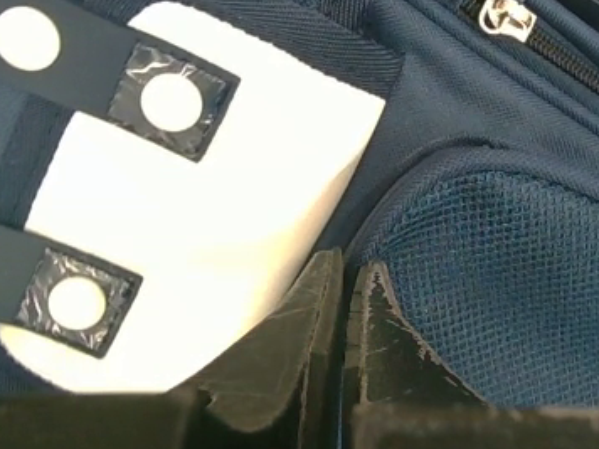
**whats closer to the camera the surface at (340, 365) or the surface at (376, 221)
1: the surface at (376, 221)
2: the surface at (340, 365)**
2: the surface at (340, 365)

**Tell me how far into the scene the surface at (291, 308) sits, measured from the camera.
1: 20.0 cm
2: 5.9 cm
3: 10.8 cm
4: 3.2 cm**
3: 10.8 cm

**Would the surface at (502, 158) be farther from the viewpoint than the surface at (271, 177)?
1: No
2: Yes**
1: No

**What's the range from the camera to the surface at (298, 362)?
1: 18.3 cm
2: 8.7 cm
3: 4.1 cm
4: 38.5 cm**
2: 8.7 cm

